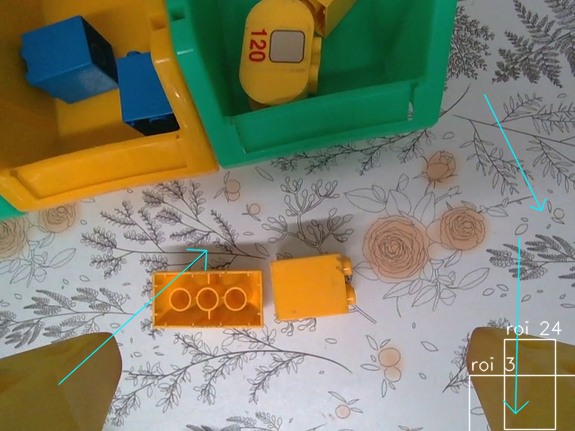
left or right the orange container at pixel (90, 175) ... left
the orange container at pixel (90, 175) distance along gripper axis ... 0.114 m
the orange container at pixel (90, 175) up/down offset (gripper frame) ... up: 0.011 m
